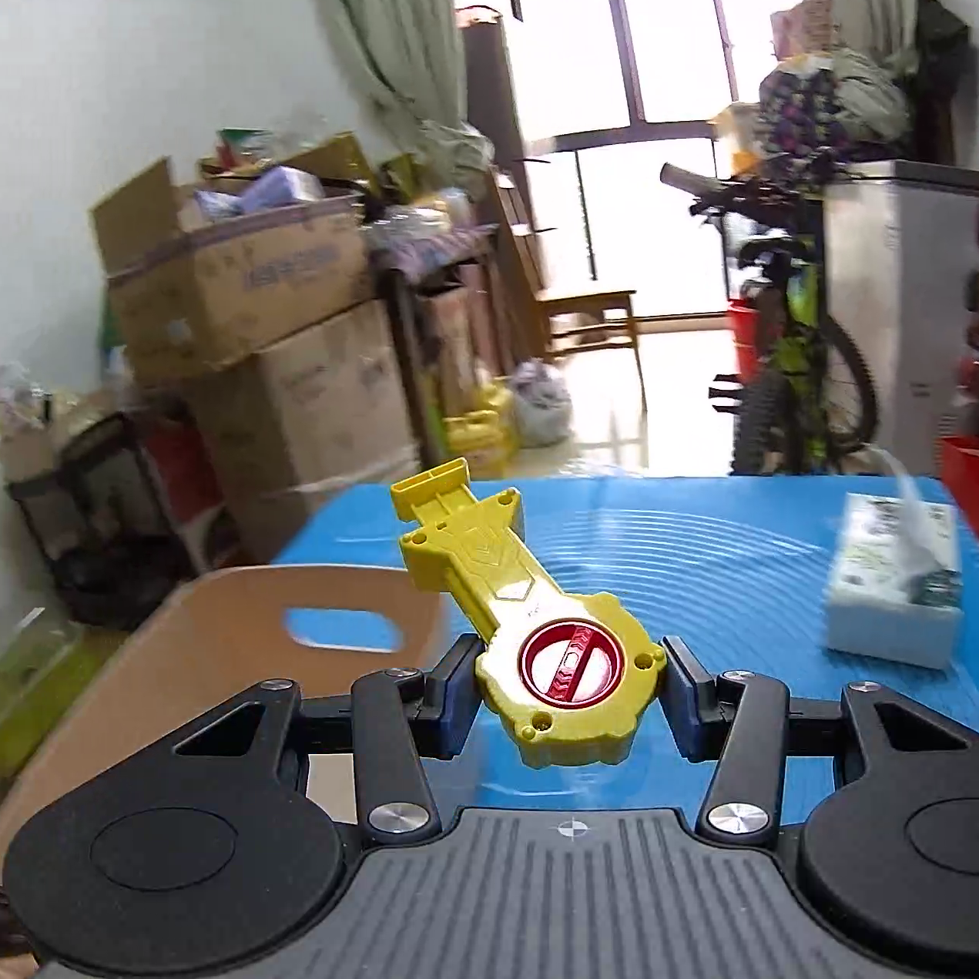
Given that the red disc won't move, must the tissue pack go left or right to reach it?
left
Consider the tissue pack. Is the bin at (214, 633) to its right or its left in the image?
left
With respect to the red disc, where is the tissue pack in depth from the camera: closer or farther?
farther
